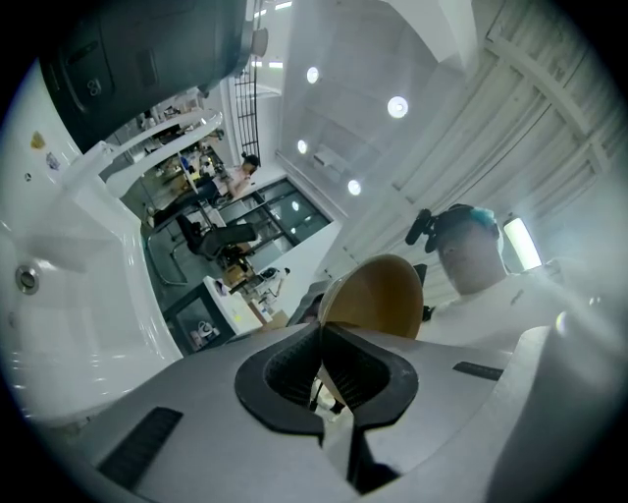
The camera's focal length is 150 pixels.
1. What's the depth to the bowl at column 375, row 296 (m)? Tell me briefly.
Close to 0.14 meters.
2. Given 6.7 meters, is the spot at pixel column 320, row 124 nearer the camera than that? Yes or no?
Yes
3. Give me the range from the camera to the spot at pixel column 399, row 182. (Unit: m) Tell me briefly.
Estimated at 1.59 meters.
